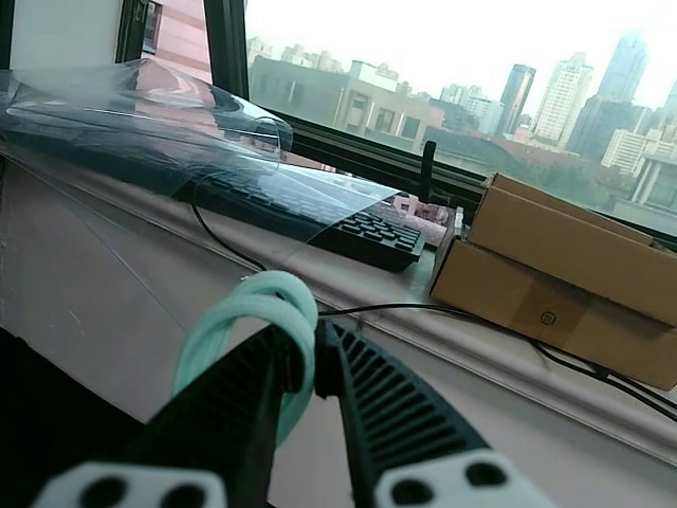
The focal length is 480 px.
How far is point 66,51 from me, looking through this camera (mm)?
530 millimetres.
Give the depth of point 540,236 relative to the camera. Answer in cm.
28.7 centimetres.
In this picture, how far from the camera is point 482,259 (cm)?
30.4 centimetres.
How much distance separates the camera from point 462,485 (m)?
0.076 metres.
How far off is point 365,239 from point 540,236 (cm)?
12.9 centimetres.
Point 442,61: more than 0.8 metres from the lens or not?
No.
